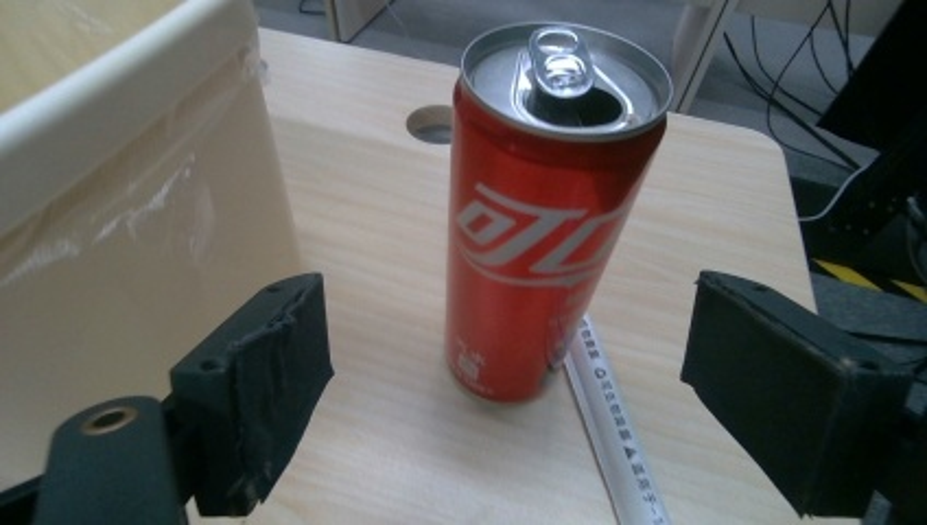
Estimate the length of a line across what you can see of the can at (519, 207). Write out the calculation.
Physical size ≈ 4.9 cm
Opposite edges: (451, 191), (617, 232)
Apparent size = √((617 - 451)² + (232 - 191)²) = 171 px
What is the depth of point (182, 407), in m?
0.06
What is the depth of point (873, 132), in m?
1.17
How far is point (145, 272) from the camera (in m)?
0.14
